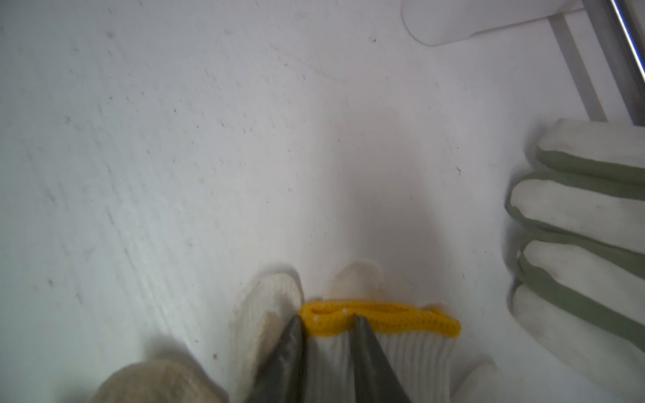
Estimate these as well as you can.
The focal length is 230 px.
**Could you work out the distance between the spot at <224, 105> and the spot at <122, 257>, in centimetres? Roughly is fine. Write numbers in words.**
Seven centimetres

**Determine whether the spot at <254, 267> is located at a distance greater than 20 centimetres from the camera. True or false?**
False

**Along the viewing direction, how far away is the dirty-cream knit glove at <272, 306>, in centimetres? Roughly is fine. Write numbers in words.**
Nine centimetres

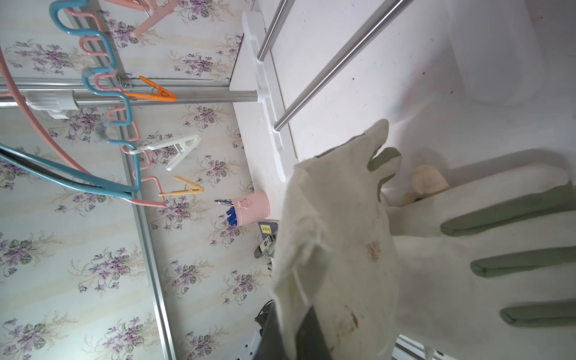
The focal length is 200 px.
**Could you work out the distance between the spot at <481, 259> and the spot at <177, 344>, in centimetres? Roughly is fine. Write numbers in words.**
Eighty-eight centimetres

**Determine whether the spot at <80, 285> is located at a distance greater than 30 centimetres from the camera. True or false?**
True

**Along the viewing direction, how far away is the spot at <177, 344>, in centimetres? Roughly is fine. Write numbers in words.**
Sixty-eight centimetres

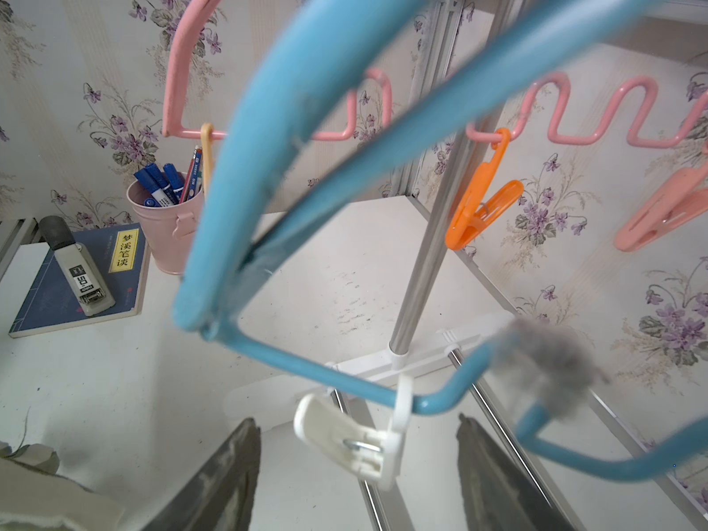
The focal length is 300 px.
**Could you work out the distance between the spot at <296, 511> and the spot at <678, 116>, in centimetres? Roughly is fine. Write numbers in words.**
Fifty-five centimetres

**Determine whether the spot at <296, 511> is located at a distance greater than 13 centimetres from the camera. True or false?**
True

**Along the viewing direction, how far away is the spot at <603, 162>, in centimetres? Roughly is fine. Write numbers in words.**
Thirty-nine centimetres

